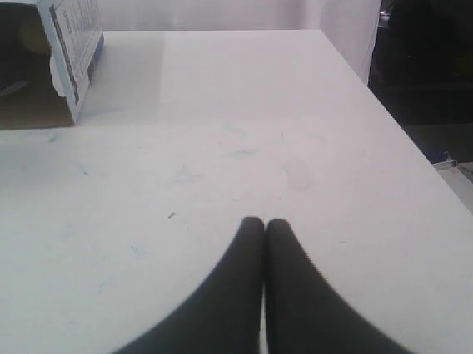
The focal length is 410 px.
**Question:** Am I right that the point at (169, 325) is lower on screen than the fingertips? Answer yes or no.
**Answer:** yes

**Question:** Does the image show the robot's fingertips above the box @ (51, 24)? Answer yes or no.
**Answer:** no

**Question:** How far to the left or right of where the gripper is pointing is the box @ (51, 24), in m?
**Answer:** left 0.206 m

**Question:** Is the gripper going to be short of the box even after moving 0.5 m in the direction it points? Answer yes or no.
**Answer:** no

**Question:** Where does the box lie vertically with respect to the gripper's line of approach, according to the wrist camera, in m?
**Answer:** up 0.037 m

